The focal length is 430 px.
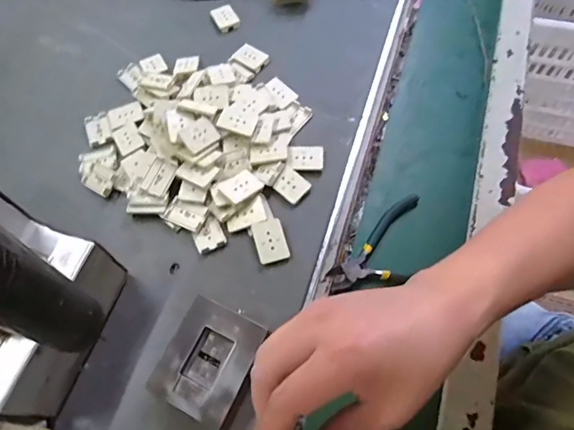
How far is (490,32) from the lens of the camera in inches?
21.24

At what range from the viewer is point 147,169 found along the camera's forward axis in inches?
16.24

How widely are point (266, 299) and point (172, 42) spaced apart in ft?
1.087

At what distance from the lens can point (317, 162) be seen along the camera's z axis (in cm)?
42.4

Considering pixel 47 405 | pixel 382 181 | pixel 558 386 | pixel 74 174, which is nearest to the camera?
pixel 47 405

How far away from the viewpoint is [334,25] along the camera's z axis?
0.515 meters

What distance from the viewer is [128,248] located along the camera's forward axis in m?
0.394

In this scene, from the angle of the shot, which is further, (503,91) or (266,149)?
(503,91)

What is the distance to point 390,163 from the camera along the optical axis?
473mm

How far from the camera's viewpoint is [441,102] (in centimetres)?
49.4

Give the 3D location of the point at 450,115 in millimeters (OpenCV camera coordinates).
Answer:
(178, -111, 485)

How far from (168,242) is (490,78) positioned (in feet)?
1.335

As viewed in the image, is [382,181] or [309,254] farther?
[382,181]

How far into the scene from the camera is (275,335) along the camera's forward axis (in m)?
0.256

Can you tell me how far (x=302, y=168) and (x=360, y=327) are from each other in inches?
8.53

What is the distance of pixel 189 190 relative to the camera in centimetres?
40.4

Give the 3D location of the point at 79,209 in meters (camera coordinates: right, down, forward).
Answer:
(-0.201, -0.006, 0.402)

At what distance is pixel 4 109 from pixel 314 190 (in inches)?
14.50

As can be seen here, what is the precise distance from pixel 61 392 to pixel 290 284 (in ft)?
0.662

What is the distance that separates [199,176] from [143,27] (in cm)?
24.4

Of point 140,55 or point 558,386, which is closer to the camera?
point 558,386

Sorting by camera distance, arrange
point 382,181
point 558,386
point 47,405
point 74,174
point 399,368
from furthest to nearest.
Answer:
point 382,181, point 74,174, point 558,386, point 47,405, point 399,368

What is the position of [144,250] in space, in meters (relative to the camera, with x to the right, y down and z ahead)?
(-0.133, 0.033, 0.394)
